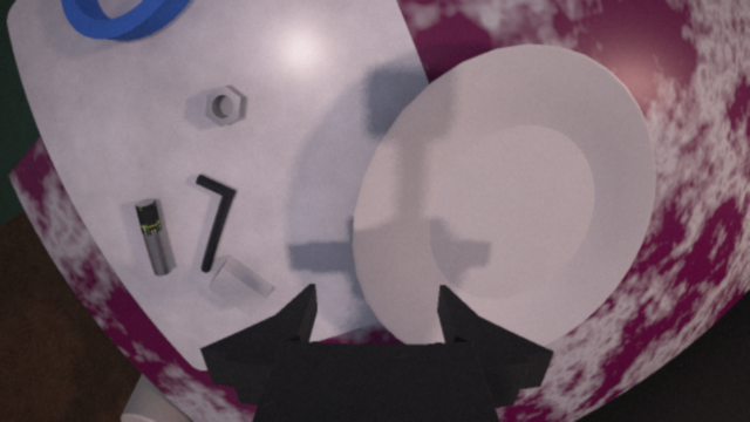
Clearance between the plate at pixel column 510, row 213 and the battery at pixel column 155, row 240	125 millimeters
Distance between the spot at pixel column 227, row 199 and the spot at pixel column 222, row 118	47 millimeters
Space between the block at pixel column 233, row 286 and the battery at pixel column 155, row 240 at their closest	30 millimeters
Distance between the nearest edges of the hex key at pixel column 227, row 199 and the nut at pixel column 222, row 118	33 millimeters
